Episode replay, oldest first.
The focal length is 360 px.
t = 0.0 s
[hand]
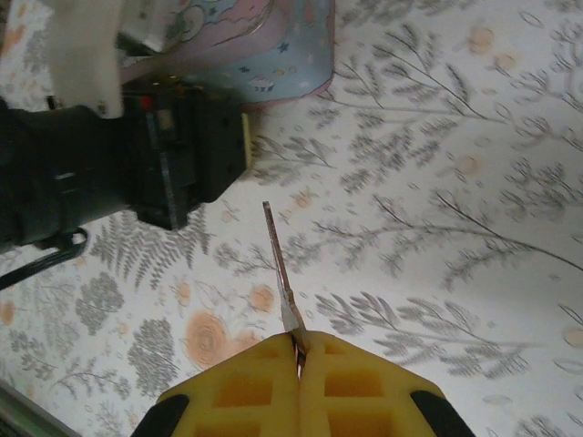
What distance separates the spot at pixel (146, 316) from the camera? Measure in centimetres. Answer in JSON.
{"result_cm": 29.1}
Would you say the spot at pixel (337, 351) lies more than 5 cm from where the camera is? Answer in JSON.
{"result": true}
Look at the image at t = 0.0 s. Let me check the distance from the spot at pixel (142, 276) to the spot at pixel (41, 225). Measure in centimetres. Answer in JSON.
{"result_cm": 15.7}
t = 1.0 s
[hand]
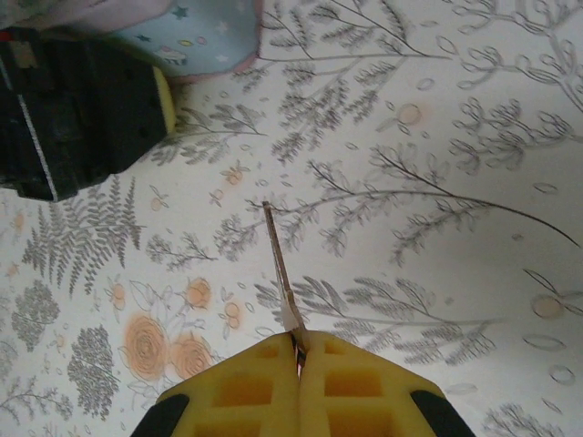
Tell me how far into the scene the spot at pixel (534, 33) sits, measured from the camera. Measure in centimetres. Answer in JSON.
{"result_cm": 13.1}
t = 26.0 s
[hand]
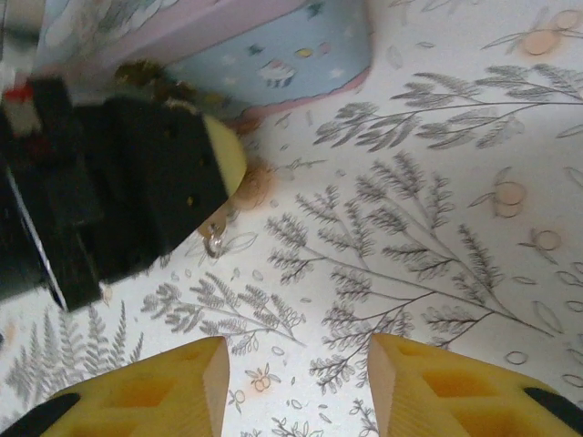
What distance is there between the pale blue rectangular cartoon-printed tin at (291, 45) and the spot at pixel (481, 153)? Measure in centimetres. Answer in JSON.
{"result_cm": 8.6}
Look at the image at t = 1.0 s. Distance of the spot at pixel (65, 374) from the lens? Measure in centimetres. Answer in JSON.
{"result_cm": 26.4}
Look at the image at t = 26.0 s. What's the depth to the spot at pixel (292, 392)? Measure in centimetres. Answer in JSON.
{"result_cm": 15.6}
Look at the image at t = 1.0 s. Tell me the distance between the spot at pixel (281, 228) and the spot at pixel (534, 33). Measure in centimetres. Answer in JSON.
{"result_cm": 13.1}
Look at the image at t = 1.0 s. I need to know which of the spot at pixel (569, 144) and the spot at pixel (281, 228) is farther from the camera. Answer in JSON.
{"result": "spot at pixel (281, 228)"}
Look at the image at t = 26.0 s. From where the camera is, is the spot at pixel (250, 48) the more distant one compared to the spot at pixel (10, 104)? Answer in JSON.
{"result": true}
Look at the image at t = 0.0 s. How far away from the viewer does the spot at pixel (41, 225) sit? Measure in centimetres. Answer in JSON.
{"result_cm": 15.1}
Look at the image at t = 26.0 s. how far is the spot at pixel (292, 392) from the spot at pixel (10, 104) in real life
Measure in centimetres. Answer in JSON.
{"result_cm": 14.5}
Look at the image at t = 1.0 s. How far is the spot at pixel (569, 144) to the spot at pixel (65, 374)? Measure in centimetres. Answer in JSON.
{"result_cm": 33.6}
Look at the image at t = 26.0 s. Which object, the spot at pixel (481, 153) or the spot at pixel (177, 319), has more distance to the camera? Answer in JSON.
{"result": "spot at pixel (177, 319)"}
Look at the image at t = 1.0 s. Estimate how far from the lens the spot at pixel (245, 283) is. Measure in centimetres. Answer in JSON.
{"result_cm": 18.8}
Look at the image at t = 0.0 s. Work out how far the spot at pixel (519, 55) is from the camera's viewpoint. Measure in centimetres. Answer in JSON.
{"result_cm": 17.5}
